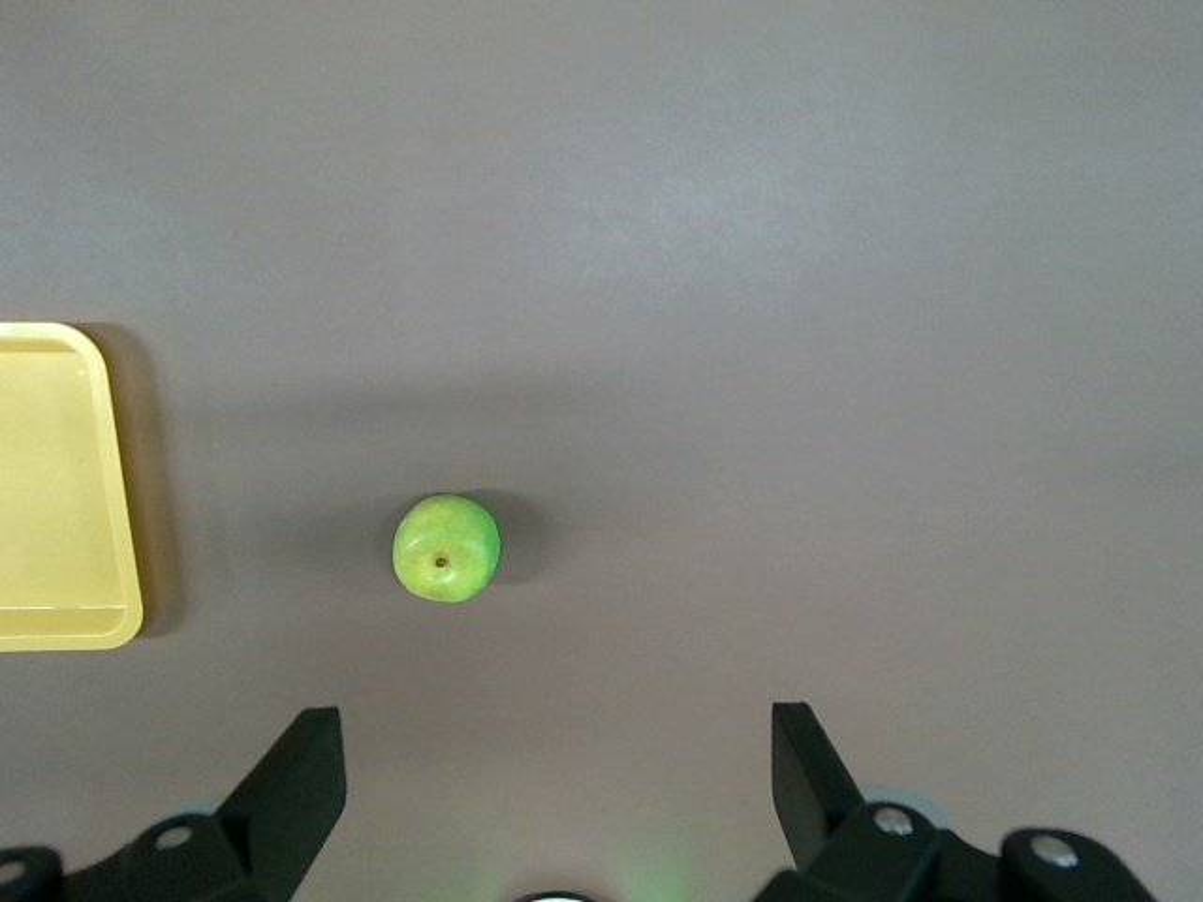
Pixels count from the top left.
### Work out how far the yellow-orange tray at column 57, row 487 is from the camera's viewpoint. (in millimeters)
It's about 586 millimeters away.

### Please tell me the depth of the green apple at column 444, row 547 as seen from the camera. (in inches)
Roughly 21.1 inches from the viewpoint.

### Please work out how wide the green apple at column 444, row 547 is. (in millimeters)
About 79 millimeters across.

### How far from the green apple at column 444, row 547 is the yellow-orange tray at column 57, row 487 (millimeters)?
Straight line: 334 millimeters.

